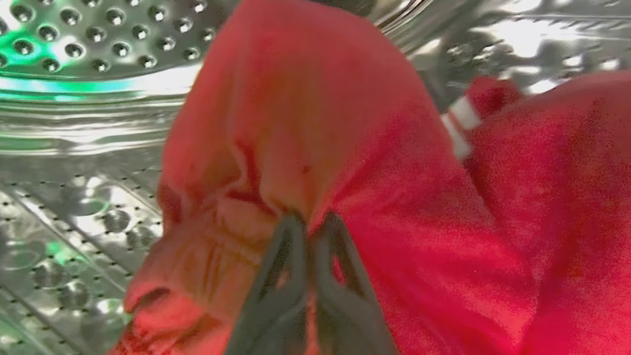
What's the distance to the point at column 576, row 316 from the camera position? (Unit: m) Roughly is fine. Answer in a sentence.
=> From the lens, the point at column 576, row 316 is about 0.14 meters away.
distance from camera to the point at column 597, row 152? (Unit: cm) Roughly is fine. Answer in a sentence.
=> Relative to the camera, the point at column 597, row 152 sits at a depth of 16 centimeters.
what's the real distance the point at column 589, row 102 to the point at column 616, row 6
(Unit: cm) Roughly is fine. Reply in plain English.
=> Straight-line distance, the point at column 589, row 102 to the point at column 616, row 6: 14 centimeters.
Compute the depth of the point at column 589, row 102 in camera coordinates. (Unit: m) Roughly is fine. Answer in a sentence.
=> Relative to the camera, the point at column 589, row 102 sits at a depth of 0.18 meters.
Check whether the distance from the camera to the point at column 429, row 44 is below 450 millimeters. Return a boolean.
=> True
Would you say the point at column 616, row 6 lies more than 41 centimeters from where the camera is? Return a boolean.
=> False
